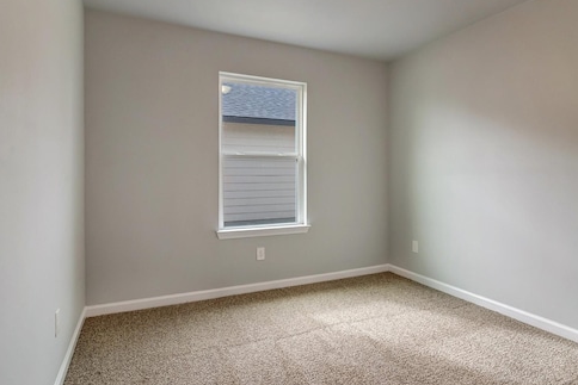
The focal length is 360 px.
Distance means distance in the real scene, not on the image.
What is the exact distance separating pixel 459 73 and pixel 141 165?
2870 millimetres

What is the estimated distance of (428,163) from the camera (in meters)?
3.49

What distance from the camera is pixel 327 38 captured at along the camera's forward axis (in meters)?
3.34

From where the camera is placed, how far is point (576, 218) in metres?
2.24

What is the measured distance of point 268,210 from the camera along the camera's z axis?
3645 mm

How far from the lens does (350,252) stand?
392 cm

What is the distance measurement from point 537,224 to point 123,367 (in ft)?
9.47

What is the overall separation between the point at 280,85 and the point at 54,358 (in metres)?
2.75

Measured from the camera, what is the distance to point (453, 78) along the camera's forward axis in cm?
315

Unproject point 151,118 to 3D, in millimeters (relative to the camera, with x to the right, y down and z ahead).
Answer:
(-1134, -624, 3108)

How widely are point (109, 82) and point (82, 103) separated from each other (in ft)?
0.87

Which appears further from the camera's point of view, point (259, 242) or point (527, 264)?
point (259, 242)

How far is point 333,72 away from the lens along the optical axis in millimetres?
3754

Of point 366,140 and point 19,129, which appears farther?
point 366,140

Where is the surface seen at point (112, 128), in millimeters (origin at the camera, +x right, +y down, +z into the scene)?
(-1388, -521, 3005)

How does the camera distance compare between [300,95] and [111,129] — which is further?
[300,95]

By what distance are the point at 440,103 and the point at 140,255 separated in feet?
9.87

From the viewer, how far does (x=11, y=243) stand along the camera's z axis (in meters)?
1.33

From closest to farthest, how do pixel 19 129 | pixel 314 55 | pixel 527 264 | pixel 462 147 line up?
pixel 19 129, pixel 527 264, pixel 462 147, pixel 314 55

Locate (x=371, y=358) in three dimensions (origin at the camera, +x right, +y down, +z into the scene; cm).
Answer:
(52, 101, 220)

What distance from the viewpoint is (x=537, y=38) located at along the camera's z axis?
2.42 metres

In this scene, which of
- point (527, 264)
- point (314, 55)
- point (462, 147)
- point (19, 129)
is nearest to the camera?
point (19, 129)

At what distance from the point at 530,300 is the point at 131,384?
2699 mm
